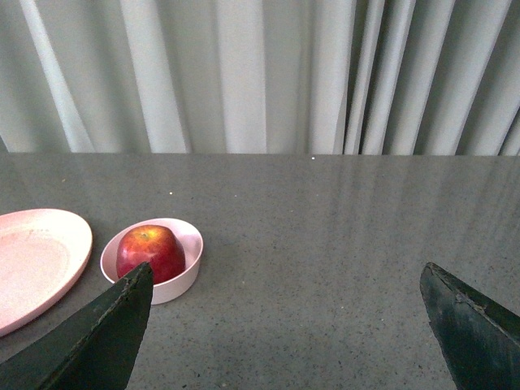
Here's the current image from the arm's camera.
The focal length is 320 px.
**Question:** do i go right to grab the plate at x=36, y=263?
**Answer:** nope

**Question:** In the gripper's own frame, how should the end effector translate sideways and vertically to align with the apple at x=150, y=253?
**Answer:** To line the gripper up with the apple at x=150, y=253 in its own frame, it should move 12.9 centimetres to the left and 15.9 centimetres down.

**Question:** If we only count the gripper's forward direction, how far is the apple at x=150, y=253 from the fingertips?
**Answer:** That'd be 20.1 centimetres.

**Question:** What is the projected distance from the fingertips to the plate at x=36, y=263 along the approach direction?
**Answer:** 24.7 centimetres or so.

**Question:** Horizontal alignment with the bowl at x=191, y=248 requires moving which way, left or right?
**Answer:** Left for the bowl at x=191, y=248.

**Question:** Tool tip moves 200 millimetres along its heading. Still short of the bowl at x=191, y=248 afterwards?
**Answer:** yep

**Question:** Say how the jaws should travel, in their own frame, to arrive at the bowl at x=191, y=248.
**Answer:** The fingertips will meet the bowl at x=191, y=248 after a gripper-frame move of 10.0 centimetres to the left, 20.2 centimetres down and 26.3 centimetres forward.

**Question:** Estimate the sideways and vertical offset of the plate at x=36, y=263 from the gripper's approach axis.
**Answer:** Move 30.4 centimetres to the left and 21.6 centimetres down.

